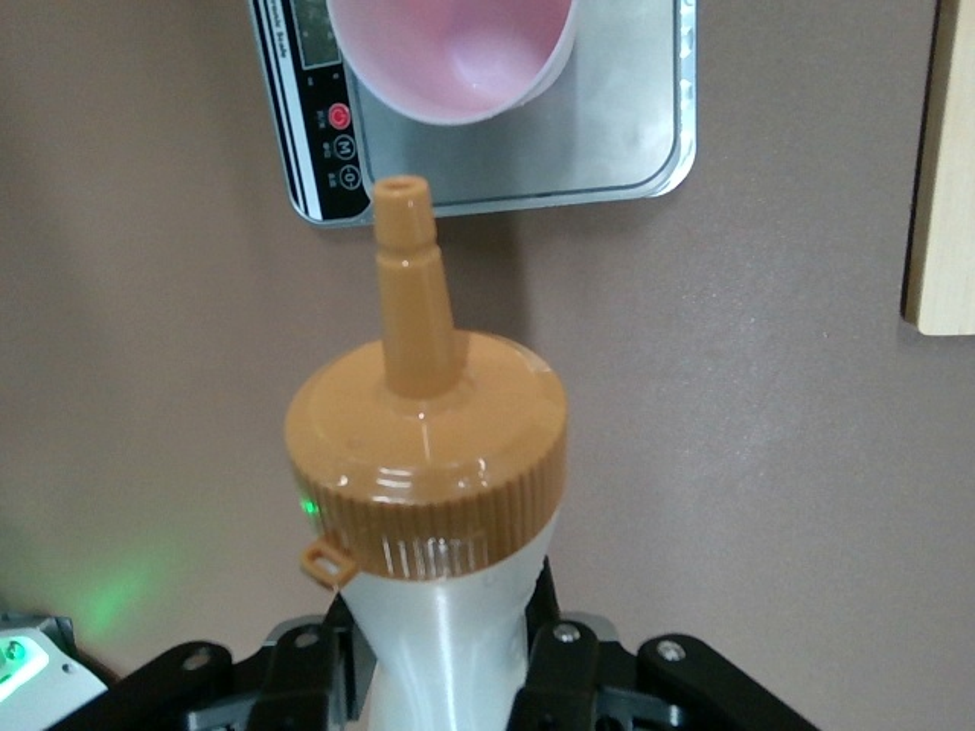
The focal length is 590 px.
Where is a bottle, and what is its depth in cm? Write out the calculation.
Location: (424, 437)
Endpoints: (290, 453), (564, 453)
Apparent size = 564 − 290 = 274 px
Real size ≈ 4.7 cm
Depth = focal length × real size ÷ apparent size = 590 × 4.7 ÷ 274 = 10.1 cm
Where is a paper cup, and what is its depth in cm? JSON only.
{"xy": [448, 61], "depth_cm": 25.0}
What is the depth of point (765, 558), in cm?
33.6
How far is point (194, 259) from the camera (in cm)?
36.0
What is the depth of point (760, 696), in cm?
9.5
